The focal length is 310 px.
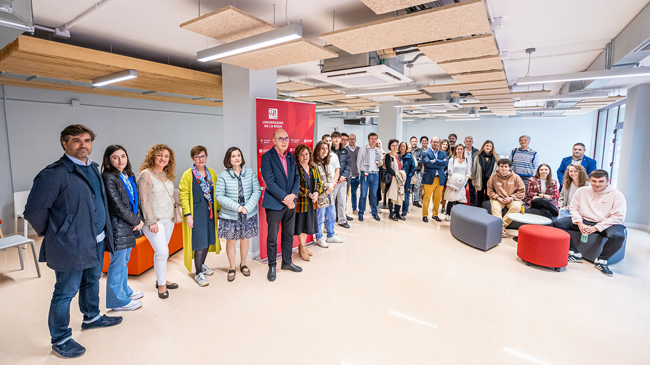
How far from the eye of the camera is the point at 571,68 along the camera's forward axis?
620 centimetres

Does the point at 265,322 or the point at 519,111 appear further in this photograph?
the point at 519,111

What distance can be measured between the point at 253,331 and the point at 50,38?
4836 mm

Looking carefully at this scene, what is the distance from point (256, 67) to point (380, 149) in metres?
3.55

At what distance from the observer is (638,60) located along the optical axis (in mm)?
4074

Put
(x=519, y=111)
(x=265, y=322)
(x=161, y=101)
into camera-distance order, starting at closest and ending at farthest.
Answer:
1. (x=265, y=322)
2. (x=161, y=101)
3. (x=519, y=111)

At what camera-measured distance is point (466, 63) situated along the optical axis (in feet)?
14.6

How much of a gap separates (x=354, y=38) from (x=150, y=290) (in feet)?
11.8

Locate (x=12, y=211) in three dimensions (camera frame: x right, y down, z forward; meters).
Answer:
(-5.91, 0.55, 5.83)

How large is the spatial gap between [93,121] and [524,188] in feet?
30.3

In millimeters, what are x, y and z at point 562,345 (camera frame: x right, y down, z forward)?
(2033, 1398, 2641)

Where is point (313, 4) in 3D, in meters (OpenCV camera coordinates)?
(-0.13, -1.98, 3.43)

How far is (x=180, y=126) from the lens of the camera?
9.10m

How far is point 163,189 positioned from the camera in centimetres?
322

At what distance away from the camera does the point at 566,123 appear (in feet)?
44.4

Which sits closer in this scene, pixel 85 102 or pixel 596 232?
pixel 596 232

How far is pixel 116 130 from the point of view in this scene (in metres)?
7.53

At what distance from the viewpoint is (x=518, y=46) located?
4.81 metres

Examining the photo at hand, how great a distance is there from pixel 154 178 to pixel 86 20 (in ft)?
7.83

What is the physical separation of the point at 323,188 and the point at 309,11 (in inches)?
92.8

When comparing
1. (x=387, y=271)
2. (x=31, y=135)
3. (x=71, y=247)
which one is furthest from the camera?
(x=31, y=135)

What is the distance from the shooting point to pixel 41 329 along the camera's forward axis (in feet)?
9.19

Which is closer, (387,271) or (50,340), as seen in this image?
(50,340)
